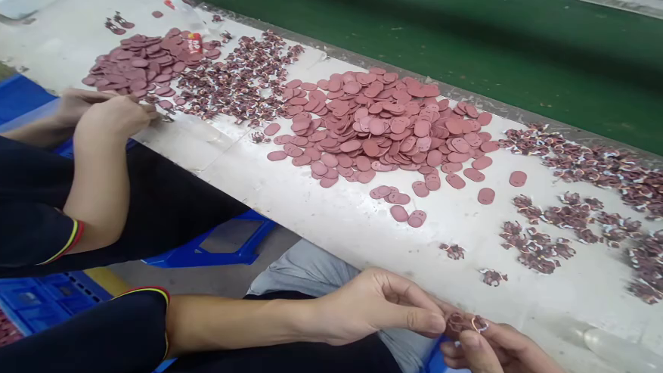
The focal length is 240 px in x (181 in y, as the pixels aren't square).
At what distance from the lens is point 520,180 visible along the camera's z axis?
337 mm

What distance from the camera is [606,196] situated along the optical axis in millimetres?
308

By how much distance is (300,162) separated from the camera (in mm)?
411

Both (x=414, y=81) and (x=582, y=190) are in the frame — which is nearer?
(x=582, y=190)

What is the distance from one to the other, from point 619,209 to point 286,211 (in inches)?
19.66

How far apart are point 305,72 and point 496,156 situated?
1.338ft

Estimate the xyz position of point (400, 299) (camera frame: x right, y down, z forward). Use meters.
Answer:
(0.077, 0.164, 0.264)

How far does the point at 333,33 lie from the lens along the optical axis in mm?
492

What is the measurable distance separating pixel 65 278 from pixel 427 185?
1.88 metres

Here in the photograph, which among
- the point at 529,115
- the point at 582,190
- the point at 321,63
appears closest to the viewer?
the point at 582,190

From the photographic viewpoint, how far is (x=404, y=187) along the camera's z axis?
36.5 centimetres

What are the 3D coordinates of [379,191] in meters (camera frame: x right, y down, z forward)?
(0.076, 0.011, 0.367)

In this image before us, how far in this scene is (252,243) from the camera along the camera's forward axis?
1.03 m

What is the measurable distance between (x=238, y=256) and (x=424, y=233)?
899 millimetres

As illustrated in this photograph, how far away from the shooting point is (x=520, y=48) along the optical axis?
0.40 meters

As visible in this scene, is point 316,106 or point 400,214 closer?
point 400,214

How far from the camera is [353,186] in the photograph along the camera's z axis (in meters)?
0.38

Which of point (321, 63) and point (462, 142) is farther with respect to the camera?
point (321, 63)

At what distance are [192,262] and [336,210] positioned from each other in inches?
27.60

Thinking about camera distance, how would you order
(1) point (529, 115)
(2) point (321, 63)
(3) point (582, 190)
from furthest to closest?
(2) point (321, 63)
(1) point (529, 115)
(3) point (582, 190)

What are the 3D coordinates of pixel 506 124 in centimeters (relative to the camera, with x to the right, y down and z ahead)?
(29.6, -13.9, 36.2)

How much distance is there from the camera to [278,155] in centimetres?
42.3

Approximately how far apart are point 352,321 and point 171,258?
702 millimetres
